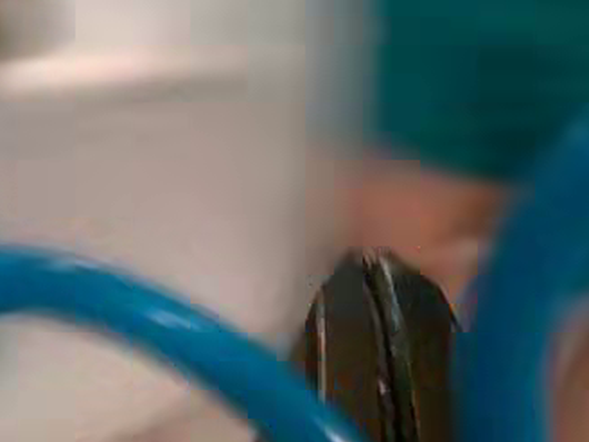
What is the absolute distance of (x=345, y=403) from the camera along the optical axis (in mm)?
77

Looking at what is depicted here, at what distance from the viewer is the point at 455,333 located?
7.6 cm

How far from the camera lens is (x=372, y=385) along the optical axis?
0.078 metres

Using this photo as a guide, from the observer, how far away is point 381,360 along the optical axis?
79mm
